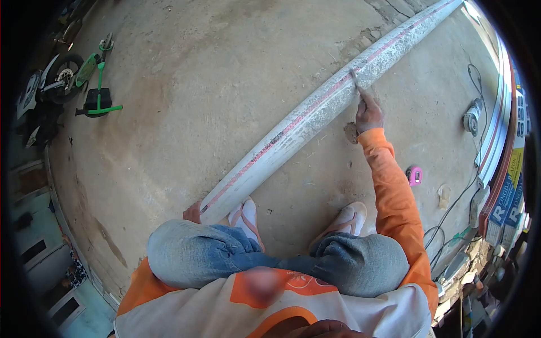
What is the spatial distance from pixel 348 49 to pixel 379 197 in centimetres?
46.6

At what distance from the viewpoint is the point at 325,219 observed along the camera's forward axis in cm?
53.0

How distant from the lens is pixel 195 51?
0.48 metres

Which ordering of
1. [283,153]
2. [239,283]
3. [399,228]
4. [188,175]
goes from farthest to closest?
1. [188,175]
2. [283,153]
3. [399,228]
4. [239,283]

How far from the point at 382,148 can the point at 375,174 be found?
5.8cm

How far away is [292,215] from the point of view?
0.54 m

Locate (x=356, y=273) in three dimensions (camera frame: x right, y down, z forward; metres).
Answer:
(0.099, 0.119, 0.162)

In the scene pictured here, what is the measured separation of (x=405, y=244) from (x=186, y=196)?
2.219 feet

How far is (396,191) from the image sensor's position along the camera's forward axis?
28.0 cm

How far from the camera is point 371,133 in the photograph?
325 millimetres

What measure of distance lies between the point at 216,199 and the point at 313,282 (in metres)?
0.36

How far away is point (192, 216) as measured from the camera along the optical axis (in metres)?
0.50

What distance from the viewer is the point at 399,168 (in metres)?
0.30

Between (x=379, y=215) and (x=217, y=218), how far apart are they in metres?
0.45

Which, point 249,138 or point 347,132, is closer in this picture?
point 347,132

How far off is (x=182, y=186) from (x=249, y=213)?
293 millimetres

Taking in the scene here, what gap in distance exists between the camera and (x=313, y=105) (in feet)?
1.26

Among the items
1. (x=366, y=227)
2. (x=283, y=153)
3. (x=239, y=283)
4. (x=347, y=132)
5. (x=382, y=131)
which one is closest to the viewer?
(x=239, y=283)

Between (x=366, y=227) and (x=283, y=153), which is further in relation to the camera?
(x=366, y=227)

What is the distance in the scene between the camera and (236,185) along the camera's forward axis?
0.45 meters

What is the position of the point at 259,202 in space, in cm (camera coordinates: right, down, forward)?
(-4.4, 9.1, 55.0)

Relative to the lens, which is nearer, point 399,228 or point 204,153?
point 399,228

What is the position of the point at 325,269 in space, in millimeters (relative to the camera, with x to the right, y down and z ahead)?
(76, 138, 215)
